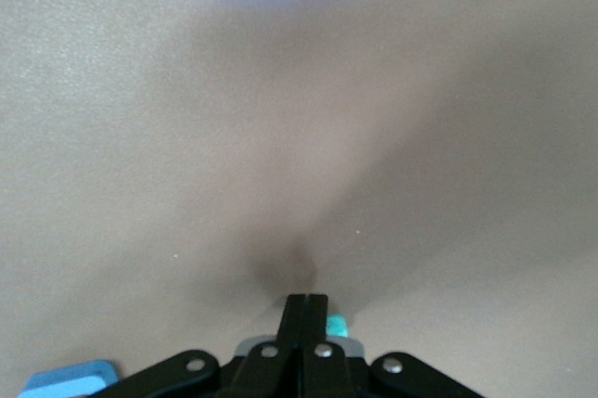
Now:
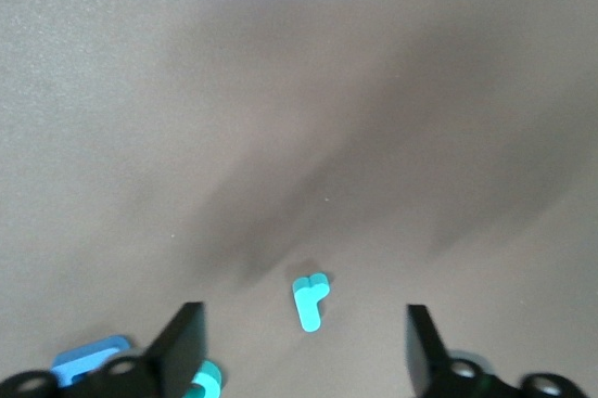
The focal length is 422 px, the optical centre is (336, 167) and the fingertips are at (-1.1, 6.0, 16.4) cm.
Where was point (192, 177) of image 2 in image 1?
[204, 191]
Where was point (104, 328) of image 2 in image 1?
[88, 350]
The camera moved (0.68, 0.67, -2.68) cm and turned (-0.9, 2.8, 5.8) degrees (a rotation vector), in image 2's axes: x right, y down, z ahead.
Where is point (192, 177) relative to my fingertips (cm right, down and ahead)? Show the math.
In image 1: (204, 191)
Lens distortion: small
Corrected for the turn = (204, 191) rotated by (0.9, -2.8, -5.8) degrees = (184, 199)
Disparity in y = 199 - 177 = 22 px
Pixels from centre = 199 - 167 = 32 px
Depth = (focal length × move down - pixels from centre × move ahead) / disparity = (422 × 0.67 - 32 × (-2.68)) / 22 = (282.74 - (-85.76)) / 22 = 368.5 / 22 = 16.8 cm
Right of the camera = (x - centre x) × depth / focal length = (192 - 336) × 16.8 / 422 = -5.7 cm
Down from the camera = (y - centre y) × depth / focal length = (177 - 167) × 16.8 / 422 = 0.4 cm
Offset = (right, down, depth) - fingertips = (-5.7, 0.4, 16.8) - (-1.1, 6.0, 16.4) = (-4.6, -5.6, 0.4) cm
If I closed now, would that point be between the fingertips? no
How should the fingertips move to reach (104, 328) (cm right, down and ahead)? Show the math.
In image 1: (88, 350)
Lens distortion: small
Corrected for the turn = (88, 350) rotated by (0.9, -2.8, -5.8) degrees = (82, 373)
Disparity in y = 373 - 328 = 45 px
Pixels from centre = 373 - 167 = 206 px
Depth = (focal length × move down - pixels from centre × move ahead) / disparity = (422 × 0.67 - 206 × (-2.68)) / 45 = (282.74 - (-552.08)) / 45 = 834.82 / 45 = 18.6 cm
Right of the camera ≈ -10.4 cm
Down from the camera ≈ 7.2 cm
Offset = (right, down, depth) - fingertips = (-10.4, 7.2, 18.6) - (-1.1, 6.0, 16.4) = (-9.3, 1.2, 2.2) cm
If I closed now, would that point be between the fingertips? no
